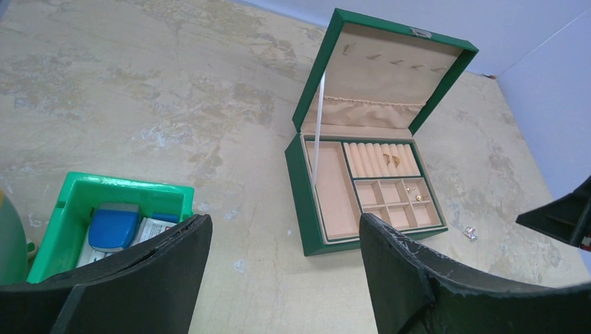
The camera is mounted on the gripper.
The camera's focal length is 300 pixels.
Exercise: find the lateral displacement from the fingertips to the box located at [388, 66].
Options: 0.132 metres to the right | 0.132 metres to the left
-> 0.132 metres to the right
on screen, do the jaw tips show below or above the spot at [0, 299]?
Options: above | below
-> above
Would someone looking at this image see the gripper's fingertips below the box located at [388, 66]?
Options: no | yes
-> yes
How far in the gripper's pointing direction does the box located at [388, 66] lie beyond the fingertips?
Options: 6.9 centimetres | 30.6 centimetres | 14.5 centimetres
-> 30.6 centimetres
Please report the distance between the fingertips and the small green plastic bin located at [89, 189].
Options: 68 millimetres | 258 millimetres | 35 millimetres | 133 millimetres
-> 258 millimetres
